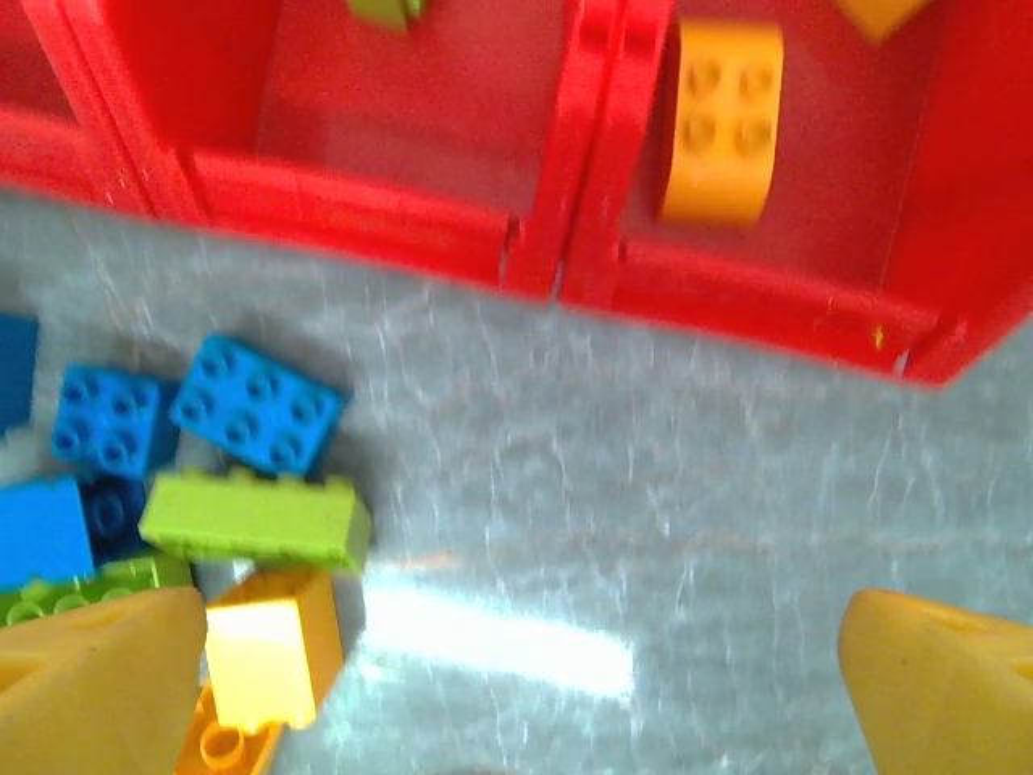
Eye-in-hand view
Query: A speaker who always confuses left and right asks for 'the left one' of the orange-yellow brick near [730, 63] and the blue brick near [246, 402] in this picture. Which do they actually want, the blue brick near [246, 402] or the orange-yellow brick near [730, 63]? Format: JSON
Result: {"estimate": "the orange-yellow brick"}
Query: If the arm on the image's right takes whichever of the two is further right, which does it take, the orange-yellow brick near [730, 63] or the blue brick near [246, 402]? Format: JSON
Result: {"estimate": "the orange-yellow brick"}
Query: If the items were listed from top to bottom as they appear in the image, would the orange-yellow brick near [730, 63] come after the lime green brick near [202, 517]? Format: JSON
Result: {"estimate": "no"}
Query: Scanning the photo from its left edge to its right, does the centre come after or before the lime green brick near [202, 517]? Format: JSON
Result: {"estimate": "after"}
